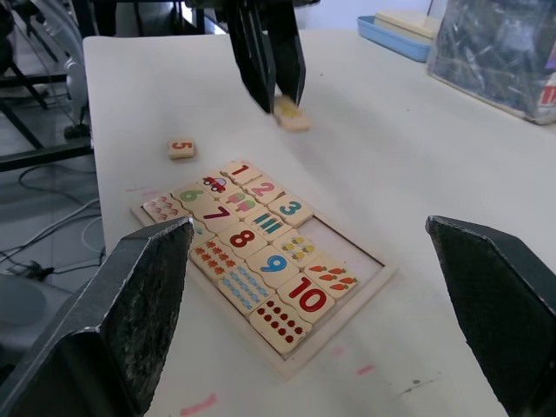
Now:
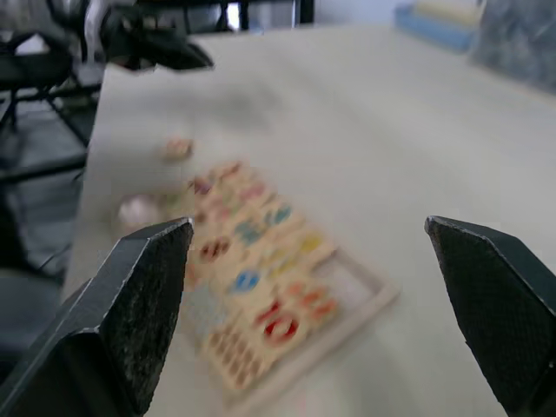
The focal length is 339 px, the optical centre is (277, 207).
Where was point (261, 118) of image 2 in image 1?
[255, 120]
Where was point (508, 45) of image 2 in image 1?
[459, 60]
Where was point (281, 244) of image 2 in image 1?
[298, 232]
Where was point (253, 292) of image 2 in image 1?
[283, 272]
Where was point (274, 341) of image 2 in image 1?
[309, 310]
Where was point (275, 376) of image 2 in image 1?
[315, 336]
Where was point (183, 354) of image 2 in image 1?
[235, 326]
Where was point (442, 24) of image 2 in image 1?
[402, 36]
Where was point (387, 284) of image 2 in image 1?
[389, 261]
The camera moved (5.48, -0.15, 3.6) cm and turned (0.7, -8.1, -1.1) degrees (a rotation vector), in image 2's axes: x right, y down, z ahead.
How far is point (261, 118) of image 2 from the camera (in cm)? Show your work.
Match in image 1: (255, 120)
Lens distortion: small
Corrected for the turn = (255, 120) rotated by (-0.7, 8.1, 1.1) degrees = (305, 124)
Disparity in x = 305 - 261 = 44 px
Pixels from centre = 305 - 277 = 28 px
Depth = (focal length * move right - pixels from centre * move ahead) / disparity = (339 * 5.48 - 28 * 3.6) / 44 = (1857.72 - 100.8) / 44 = 1756.92 / 44 = 39.9 cm
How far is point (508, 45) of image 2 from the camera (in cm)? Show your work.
Match in image 1: (459, 60)
Lens distortion: too large to triangulate
Estimated depth ~ 46.6 cm
